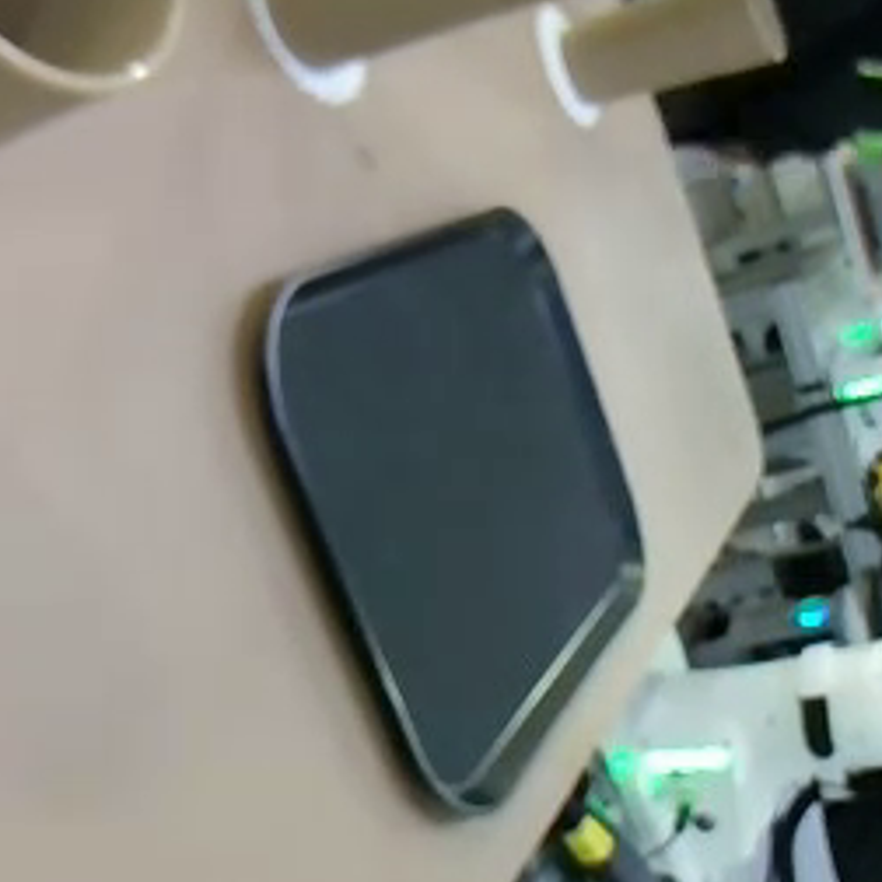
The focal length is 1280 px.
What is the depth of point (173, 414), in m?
0.47
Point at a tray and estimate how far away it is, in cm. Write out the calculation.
Position in the image: (449, 502)
Endpoints: (375, 248), (545, 734)
Span in the image = √((545 - 375)² + (734 - 248)²) = 515 px
True span ≈ 26.4 cm
Distance from the camera = focal length · true span / span in the image = 1280 · 26.4 / 515 = 65.6 cm
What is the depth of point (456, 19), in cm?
57.2
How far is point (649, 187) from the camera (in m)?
1.07
